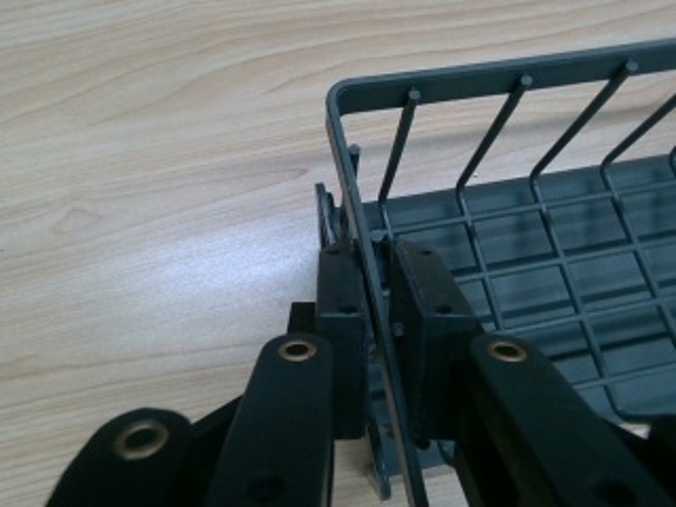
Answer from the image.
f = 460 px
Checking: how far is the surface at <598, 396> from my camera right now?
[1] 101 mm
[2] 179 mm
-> 2
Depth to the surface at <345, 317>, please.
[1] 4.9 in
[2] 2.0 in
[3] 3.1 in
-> 3
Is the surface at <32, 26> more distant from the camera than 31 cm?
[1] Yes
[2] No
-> 2
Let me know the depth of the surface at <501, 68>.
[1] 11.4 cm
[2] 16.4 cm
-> 1
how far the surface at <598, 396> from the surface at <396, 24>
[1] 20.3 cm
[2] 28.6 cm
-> 1
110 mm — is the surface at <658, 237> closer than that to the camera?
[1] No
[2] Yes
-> 1
